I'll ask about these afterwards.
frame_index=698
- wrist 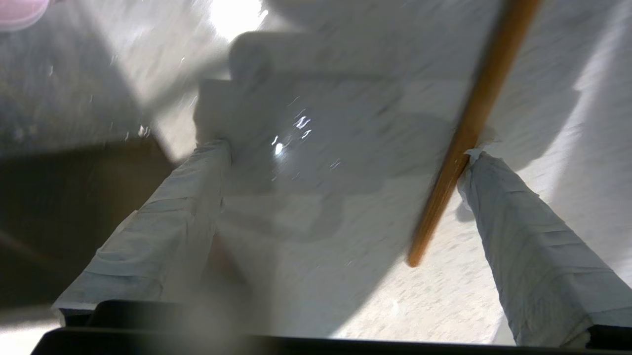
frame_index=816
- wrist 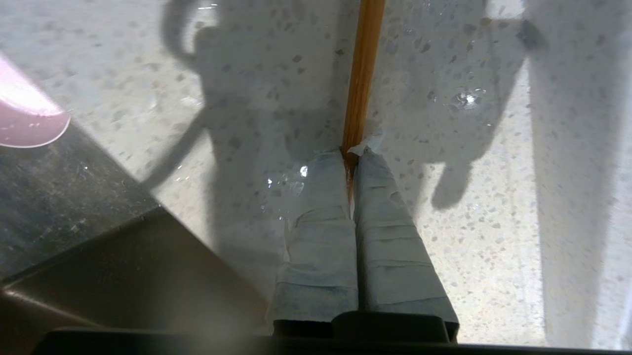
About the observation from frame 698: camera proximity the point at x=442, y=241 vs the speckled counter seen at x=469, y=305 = point at x=442, y=241
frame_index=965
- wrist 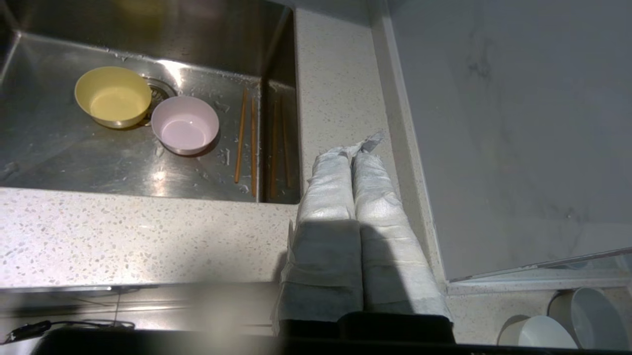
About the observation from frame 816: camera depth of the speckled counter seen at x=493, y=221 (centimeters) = 16.3
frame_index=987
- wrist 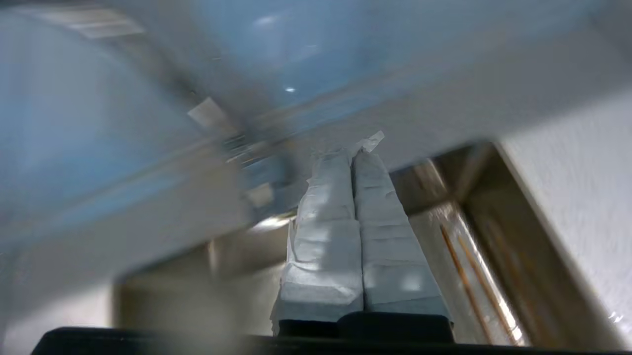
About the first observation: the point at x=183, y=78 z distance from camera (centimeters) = 10.4
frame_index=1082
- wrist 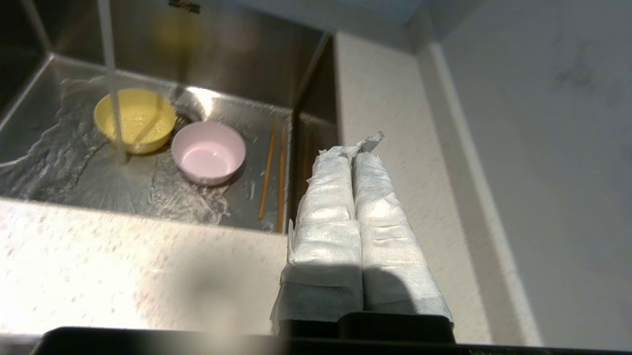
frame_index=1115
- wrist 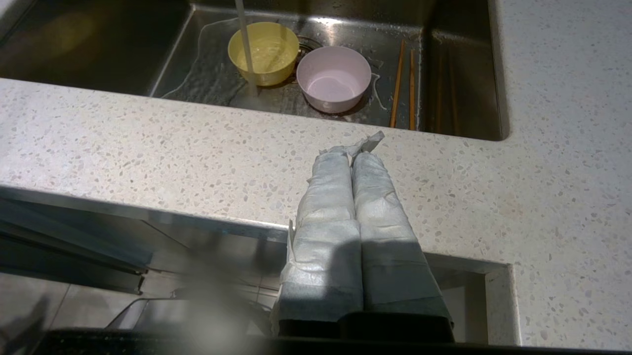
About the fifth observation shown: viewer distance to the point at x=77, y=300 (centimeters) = 24.3
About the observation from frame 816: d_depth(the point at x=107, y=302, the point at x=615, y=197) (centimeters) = 37.2
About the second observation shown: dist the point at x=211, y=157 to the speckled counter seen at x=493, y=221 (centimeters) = 14.0
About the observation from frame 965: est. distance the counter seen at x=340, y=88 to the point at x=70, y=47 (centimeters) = 56.8
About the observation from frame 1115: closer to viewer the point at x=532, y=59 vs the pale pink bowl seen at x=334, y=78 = point at x=532, y=59
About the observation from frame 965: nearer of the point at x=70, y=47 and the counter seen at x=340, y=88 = counter seen at x=340, y=88
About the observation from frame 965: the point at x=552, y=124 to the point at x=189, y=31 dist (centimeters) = 63.6
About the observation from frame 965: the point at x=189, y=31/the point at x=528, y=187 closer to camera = point at x=528, y=187
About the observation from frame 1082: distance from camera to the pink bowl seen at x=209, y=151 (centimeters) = 60.7
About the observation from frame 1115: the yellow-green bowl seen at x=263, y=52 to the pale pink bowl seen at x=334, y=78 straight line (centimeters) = 14.0
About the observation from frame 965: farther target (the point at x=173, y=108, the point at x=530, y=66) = point at x=173, y=108
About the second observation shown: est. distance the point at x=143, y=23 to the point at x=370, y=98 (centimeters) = 7.8
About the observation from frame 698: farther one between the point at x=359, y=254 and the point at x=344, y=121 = point at x=359, y=254
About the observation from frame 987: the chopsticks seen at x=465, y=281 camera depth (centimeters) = 50.4
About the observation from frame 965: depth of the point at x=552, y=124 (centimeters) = 30.4
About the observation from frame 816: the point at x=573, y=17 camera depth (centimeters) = 8.7
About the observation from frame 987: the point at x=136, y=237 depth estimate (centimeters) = 45.7
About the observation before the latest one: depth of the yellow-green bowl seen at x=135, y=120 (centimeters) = 56.2
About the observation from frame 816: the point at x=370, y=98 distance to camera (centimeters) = 11.8
